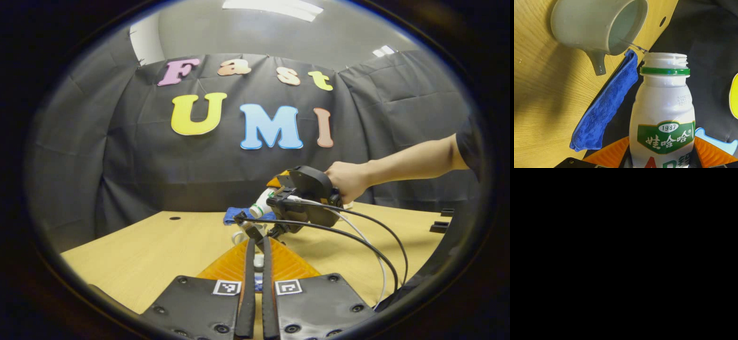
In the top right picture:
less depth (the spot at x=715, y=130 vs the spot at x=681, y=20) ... The spot at x=715, y=130.
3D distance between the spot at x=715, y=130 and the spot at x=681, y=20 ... 62.8 centimetres.
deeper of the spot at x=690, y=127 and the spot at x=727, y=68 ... The spot at x=727, y=68.
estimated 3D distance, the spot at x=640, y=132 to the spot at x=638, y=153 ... 2.6 centimetres.
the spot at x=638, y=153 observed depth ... 8.9 centimetres.
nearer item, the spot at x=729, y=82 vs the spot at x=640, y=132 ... The spot at x=640, y=132.
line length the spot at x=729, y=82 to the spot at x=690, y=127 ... 56.4 centimetres.
